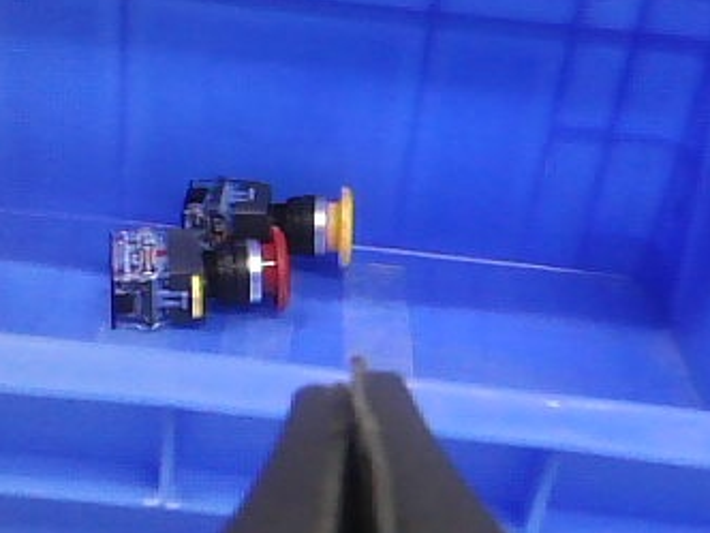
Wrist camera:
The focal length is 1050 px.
<question>Distance of pixel (33, 442) from the lens (centimetres)?</question>
<answer>19.9 cm</answer>
<question>Which is closest to the camera between pixel (323, 195) and pixel (251, 399)?</question>
<answer>Pixel (251, 399)</answer>
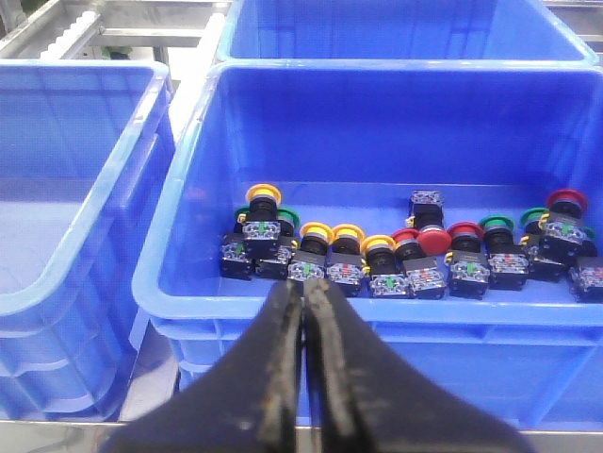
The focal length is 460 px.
<question>Distance of pixel (366, 93) from the lens (centimetres)?</question>
<answer>51.1 cm</answer>
<question>Which is closest to the camera between pixel (470, 202) and pixel (50, 58)?</question>
<answer>Pixel (470, 202)</answer>
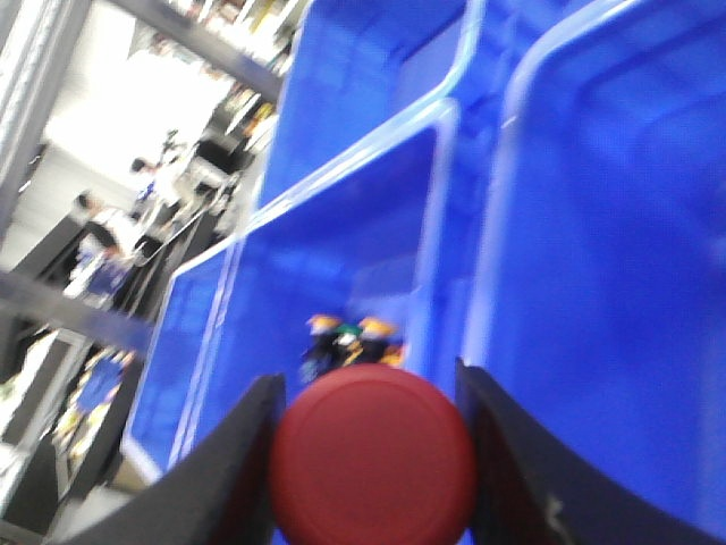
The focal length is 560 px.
<question>Distance of pixel (585, 220) from the lens (centimetres)?</question>
<answer>29.2 cm</answer>
<question>Which is closest to the camera between pixel (161, 441) and pixel (389, 335)?</question>
<answer>Pixel (389, 335)</answer>
